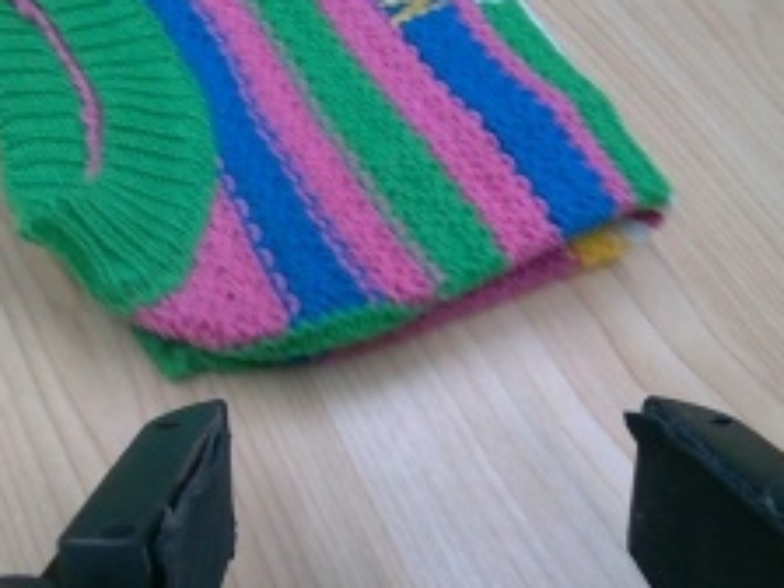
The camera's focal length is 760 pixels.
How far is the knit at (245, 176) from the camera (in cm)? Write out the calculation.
Actual size ~ 14.2 cm
Opposite edges: (5, 176), (659, 176)
Size in the image = 659 - 5 = 654 px
Distance from the camera = focal length * actual size / size in the image = 760 * 14.2 / 654 = 16.5 cm
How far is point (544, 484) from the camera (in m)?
0.16
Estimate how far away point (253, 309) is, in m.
0.15
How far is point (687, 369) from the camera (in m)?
0.18
